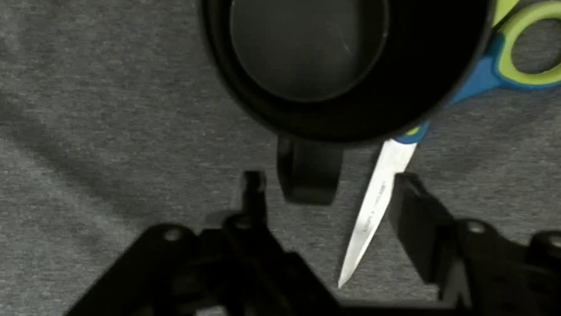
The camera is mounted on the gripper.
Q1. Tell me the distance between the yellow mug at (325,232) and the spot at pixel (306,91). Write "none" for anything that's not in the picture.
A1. none

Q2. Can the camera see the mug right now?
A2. yes

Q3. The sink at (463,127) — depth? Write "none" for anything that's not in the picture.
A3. none

